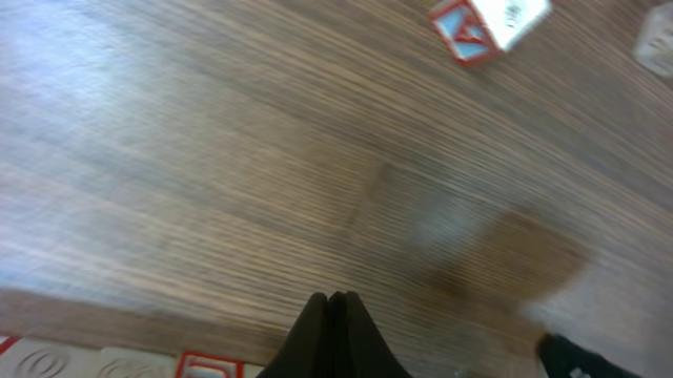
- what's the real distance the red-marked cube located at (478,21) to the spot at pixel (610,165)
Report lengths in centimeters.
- Between the red-marked cube located at (478,21) and the spot at pixel (610,165), the distance is 14 centimeters.
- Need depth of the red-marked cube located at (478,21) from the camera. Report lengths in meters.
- The red-marked cube located at (478,21) is at a depth of 0.14 meters.
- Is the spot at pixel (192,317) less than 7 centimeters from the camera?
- no
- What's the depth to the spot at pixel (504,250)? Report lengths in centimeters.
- Measured from the camera, the spot at pixel (504,250) is 20 centimeters away.
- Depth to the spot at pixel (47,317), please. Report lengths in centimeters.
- Along the camera's viewing axis, the spot at pixel (47,317) is 14 centimeters out.
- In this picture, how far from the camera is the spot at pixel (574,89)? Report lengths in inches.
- Looking through the camera, the spot at pixel (574,89) is about 8 inches away.
